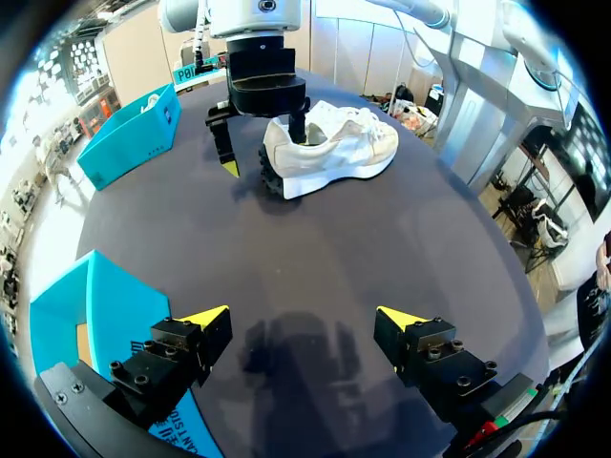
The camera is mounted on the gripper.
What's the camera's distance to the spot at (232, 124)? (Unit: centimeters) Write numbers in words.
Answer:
forty-seven centimetres
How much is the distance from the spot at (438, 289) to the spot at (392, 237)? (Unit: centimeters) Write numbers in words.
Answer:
eleven centimetres
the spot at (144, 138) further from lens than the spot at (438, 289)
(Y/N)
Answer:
Y
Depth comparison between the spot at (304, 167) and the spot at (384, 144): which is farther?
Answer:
the spot at (384, 144)
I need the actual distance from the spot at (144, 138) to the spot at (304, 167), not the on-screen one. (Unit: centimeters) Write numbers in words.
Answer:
forty-five centimetres
